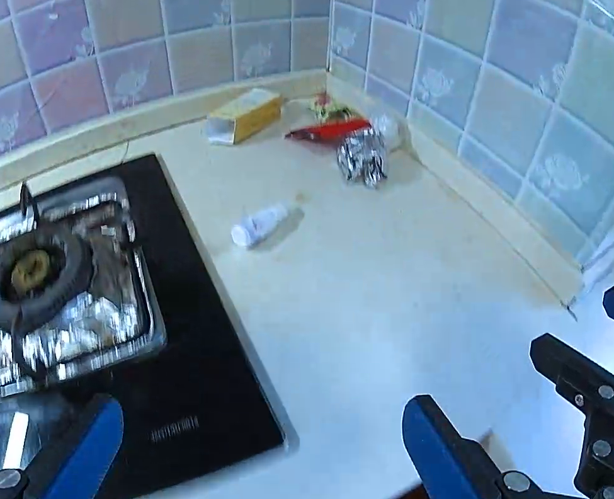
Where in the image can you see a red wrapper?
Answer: (326, 129)
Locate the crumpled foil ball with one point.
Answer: (364, 157)
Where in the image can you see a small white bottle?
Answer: (260, 225)
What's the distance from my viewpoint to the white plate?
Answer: I don't see any white plate in this image.
